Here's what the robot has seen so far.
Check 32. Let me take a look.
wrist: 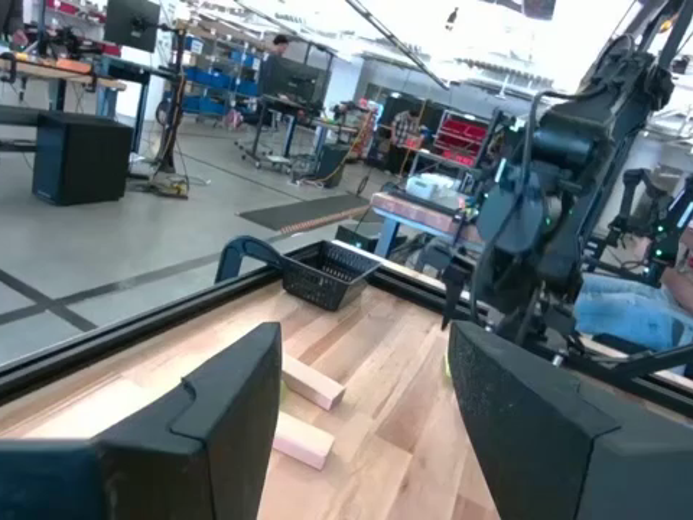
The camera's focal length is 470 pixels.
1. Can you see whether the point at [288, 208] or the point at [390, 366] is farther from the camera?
the point at [288, 208]
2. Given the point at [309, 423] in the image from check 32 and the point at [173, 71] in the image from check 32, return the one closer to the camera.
the point at [309, 423] in the image from check 32
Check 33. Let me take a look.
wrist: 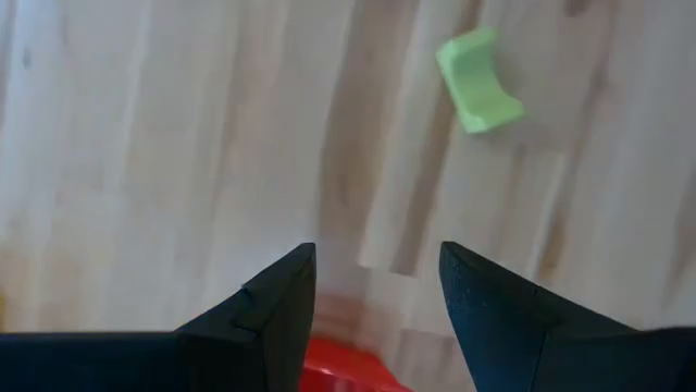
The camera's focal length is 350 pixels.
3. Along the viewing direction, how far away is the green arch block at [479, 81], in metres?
around 0.24 meters
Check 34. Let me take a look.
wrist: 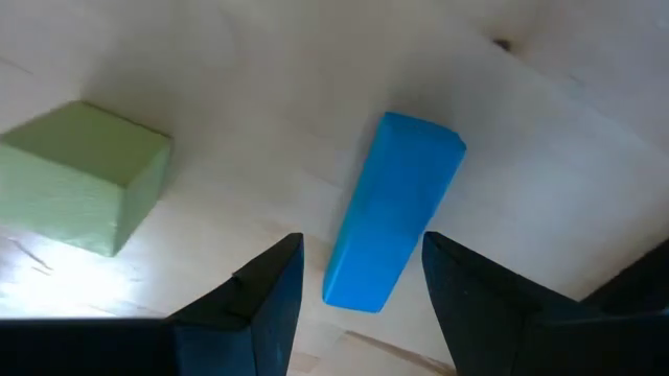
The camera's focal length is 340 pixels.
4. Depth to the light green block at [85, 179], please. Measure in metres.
around 0.09 meters
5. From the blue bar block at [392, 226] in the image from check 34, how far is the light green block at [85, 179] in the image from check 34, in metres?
around 0.09 meters
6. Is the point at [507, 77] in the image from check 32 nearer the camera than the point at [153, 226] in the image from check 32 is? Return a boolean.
false
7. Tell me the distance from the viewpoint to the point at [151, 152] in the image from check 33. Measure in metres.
around 0.24 meters
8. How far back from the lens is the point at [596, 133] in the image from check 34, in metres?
around 0.11 meters
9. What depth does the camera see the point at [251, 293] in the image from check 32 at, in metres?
around 0.61 meters
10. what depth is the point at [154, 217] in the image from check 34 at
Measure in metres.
around 0.13 meters
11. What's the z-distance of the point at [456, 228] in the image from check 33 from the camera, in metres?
around 0.26 meters
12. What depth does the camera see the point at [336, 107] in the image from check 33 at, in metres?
around 0.24 meters
